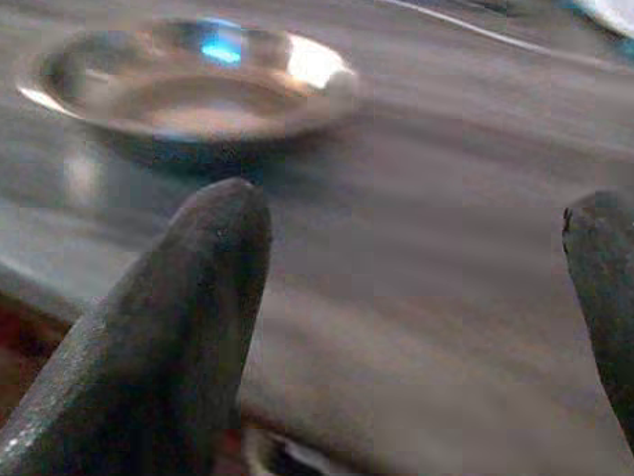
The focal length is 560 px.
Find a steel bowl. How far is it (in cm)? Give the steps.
Location: (177, 89)
Edges: (21, 90), (357, 90)
Size in pixels = 357 - 21 = 336 px
Real size ≈ 13.7 cm
Depth = focal length * real size / size in pixels = 560 * 13.7 / 336 = 22.8 cm
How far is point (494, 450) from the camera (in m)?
0.116
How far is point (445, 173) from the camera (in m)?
0.213
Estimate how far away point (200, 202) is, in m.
0.088
